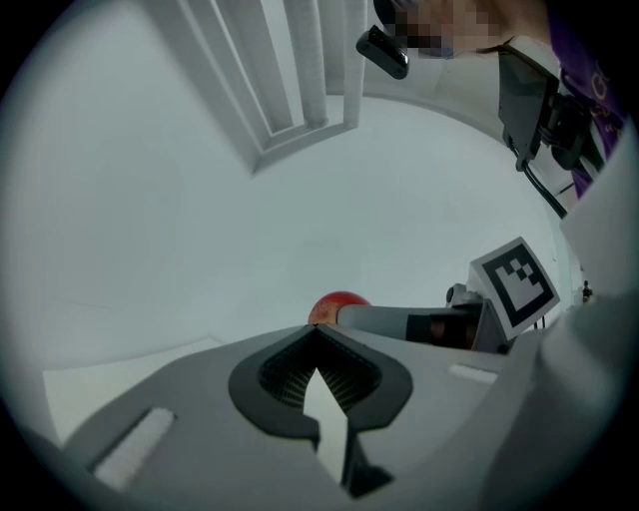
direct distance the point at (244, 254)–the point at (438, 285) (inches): 32
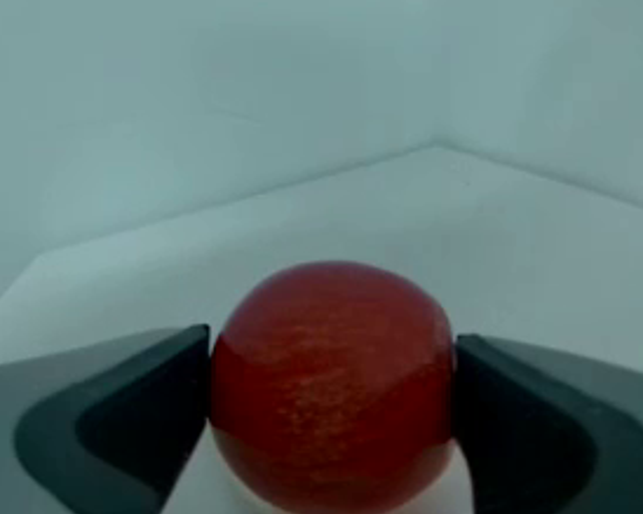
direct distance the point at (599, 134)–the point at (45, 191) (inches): 26
